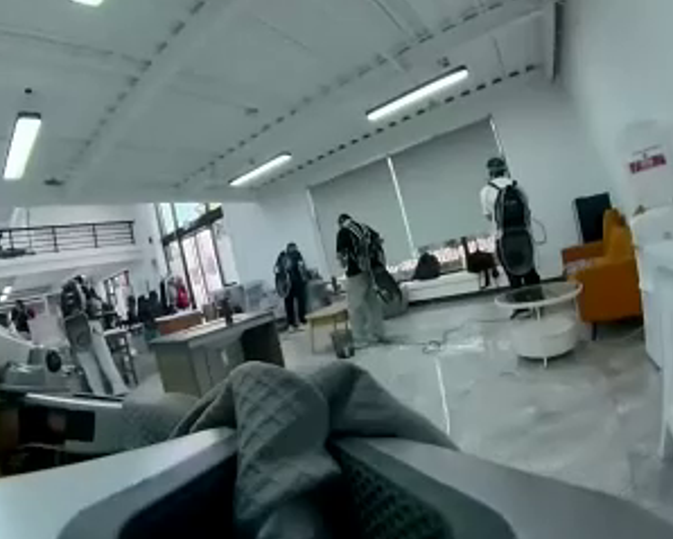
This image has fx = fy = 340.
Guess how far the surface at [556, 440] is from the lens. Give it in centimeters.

~133.9 cm

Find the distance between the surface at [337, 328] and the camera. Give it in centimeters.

~405.2 cm

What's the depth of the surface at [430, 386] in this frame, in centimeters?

~236.7 cm

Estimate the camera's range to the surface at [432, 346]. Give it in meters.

~3.319 m

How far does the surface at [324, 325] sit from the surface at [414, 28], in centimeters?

~341.8 cm

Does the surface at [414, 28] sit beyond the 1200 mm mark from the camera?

yes

